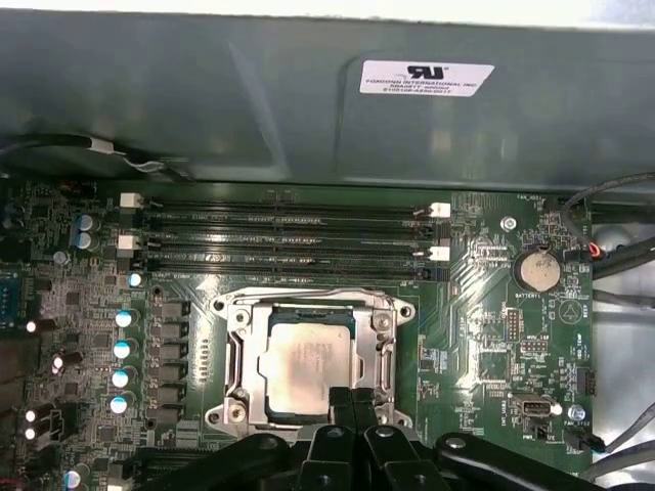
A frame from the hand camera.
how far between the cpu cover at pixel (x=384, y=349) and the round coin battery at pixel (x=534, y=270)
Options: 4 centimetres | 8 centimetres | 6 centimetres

8 centimetres

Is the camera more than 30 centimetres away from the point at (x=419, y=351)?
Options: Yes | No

No

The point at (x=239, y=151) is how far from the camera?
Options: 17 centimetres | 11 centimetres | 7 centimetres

17 centimetres

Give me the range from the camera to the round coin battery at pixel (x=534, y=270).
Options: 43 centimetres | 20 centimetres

20 centimetres

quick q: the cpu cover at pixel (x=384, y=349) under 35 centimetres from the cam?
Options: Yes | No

Yes

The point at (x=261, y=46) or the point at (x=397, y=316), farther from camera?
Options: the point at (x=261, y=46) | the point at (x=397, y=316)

the point at (x=397, y=316)

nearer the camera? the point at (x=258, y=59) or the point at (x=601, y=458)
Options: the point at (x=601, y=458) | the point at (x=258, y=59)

the point at (x=258, y=59)

